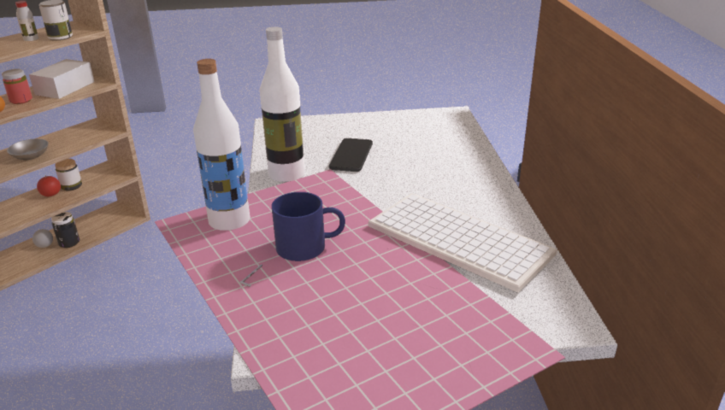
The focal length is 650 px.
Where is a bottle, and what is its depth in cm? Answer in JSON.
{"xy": [220, 155], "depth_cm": 110.0}
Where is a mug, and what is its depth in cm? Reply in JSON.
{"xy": [302, 230], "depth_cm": 106.1}
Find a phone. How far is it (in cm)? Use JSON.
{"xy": [350, 155], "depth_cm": 140.7}
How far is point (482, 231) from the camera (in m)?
1.13
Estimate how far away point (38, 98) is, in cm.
212.2
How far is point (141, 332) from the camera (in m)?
1.97
